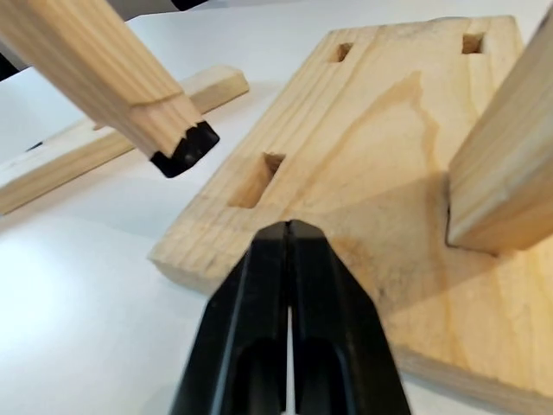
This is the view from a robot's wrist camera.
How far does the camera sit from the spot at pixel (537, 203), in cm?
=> 6.4 cm
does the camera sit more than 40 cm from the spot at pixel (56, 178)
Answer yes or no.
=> no
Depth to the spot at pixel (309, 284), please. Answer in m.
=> 0.066 m
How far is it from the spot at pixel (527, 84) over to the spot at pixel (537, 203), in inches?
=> 1.2 in
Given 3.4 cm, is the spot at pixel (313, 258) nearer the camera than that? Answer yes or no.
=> no
